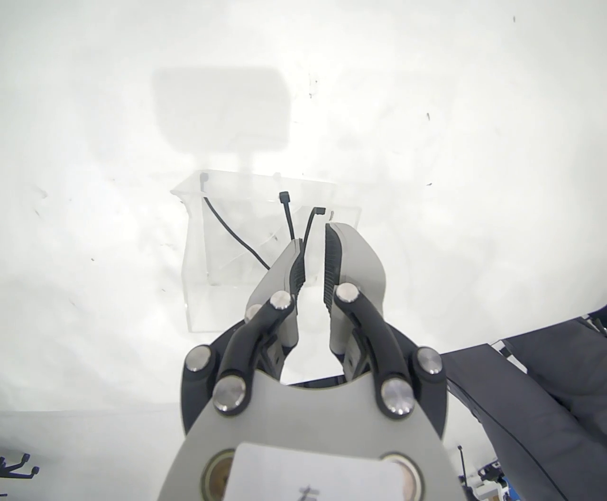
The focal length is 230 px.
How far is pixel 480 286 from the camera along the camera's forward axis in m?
0.235

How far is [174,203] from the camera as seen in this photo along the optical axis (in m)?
0.142

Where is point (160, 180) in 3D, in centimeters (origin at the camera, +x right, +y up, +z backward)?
(-9.2, 3.5, -13.4)

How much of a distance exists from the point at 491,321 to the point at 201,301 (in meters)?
0.322

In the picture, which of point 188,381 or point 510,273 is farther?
point 510,273

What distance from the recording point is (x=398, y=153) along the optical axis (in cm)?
15.1

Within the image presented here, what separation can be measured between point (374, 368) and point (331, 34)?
0.497 ft

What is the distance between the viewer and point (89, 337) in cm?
17.8

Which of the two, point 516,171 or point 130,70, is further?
point 516,171

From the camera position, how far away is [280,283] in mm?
98

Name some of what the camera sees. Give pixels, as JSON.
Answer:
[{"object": "clear plastic box", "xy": [228, 245]}]

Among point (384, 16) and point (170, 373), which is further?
point (170, 373)

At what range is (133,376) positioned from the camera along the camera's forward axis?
0.209 m

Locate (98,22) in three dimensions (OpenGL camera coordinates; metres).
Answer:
(-0.103, 0.103, -0.093)

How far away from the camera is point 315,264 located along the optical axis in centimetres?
18.4

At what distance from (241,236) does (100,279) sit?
111mm

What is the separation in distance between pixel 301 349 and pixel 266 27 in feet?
0.828

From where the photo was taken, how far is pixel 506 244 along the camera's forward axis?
0.691 ft
